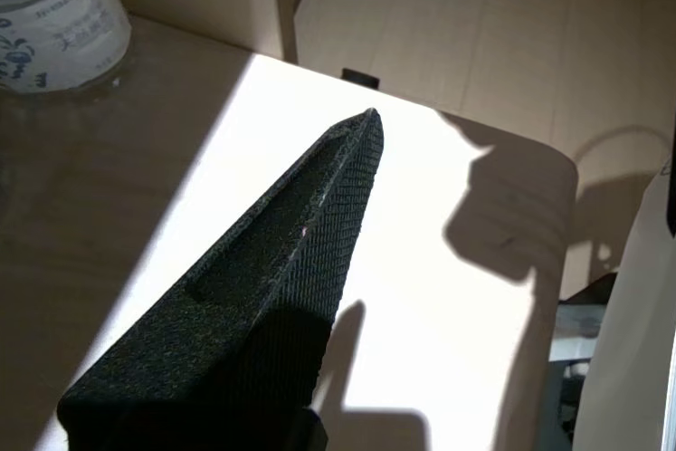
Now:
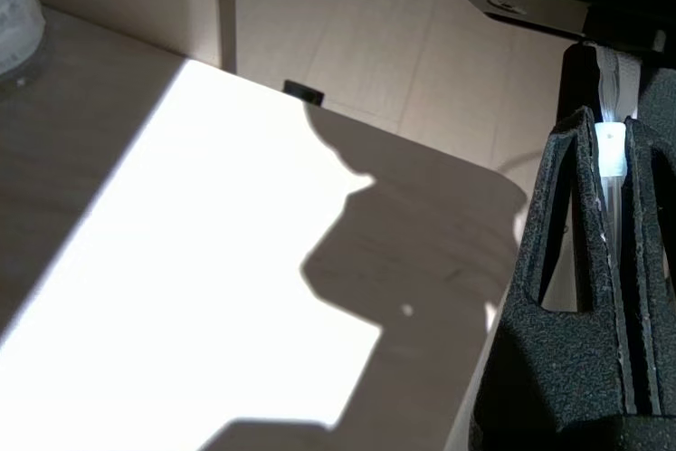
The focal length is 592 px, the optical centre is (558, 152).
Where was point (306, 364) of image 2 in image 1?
[374, 328]
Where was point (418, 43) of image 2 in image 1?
[474, 30]
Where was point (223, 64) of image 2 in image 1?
[285, 56]
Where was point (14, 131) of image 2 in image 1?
[113, 126]
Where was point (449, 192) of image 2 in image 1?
[499, 165]
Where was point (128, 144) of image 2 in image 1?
[207, 133]
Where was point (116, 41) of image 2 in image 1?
[191, 40]
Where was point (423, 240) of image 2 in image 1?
[476, 211]
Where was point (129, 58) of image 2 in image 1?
[204, 55]
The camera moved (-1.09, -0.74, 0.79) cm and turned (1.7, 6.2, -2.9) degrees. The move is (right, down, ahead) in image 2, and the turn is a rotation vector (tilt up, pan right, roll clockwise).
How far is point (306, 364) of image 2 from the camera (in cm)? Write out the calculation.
Match in image 1: (374, 328)
Lens distortion: small
Without the rotation = (374, 328) rotated by (-1.7, -6.2, 2.9) degrees = (289, 343)
Shift in y = 343 − 364 = -21 px
Pixels from centre = 343 − 152 = 191 px
Depth = (focal length × move down − pixels from centre × move ahead) / shift = (592 × (-0.74) − 191 × 0.79) / (-21) = (-438.08 − 150.89) / (-21) = -588.97 / (-21) = 28.0 cm
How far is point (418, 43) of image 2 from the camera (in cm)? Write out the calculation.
Match in image 1: (474, 30)
Lens distortion: small
Without the rotation = (474, 30) rotated by (-1.7, -6.2, 2.9) degrees = (414, 40)
Shift in x = 414 − 418 = -4 px, too small to triangulate
Estimated depth ≈ 127.8 cm
